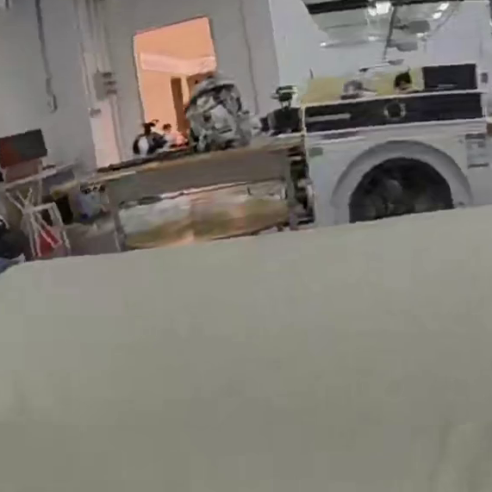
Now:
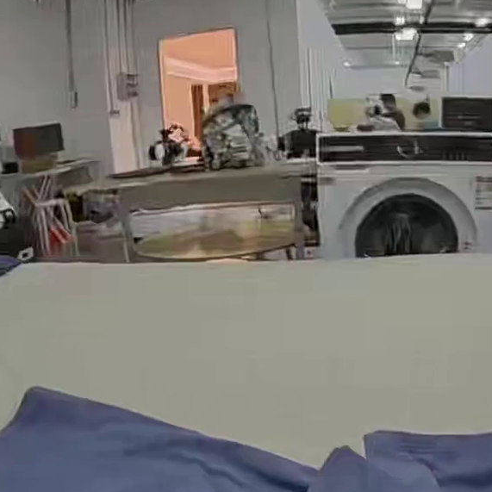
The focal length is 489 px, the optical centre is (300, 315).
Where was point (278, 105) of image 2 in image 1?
[259, 88]
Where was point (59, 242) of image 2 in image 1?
[50, 247]
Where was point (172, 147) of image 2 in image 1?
[156, 140]
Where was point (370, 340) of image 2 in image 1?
[373, 299]
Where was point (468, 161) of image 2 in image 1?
[456, 119]
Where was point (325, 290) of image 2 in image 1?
[322, 255]
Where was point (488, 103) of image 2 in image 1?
[468, 69]
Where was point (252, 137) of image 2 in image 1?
[236, 116]
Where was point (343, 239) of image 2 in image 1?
[336, 207]
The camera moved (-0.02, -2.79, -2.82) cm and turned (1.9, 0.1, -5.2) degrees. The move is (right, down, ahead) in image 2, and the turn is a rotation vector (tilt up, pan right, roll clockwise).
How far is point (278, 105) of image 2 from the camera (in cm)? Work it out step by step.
Match in image 1: (259, 88)
Lens distortion: too large to triangulate
Estimated depth ≈ 607.8 cm
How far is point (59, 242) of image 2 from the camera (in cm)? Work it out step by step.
Match in image 1: (50, 247)
Lens distortion: too large to triangulate
Estimated depth ≈ 430.3 cm
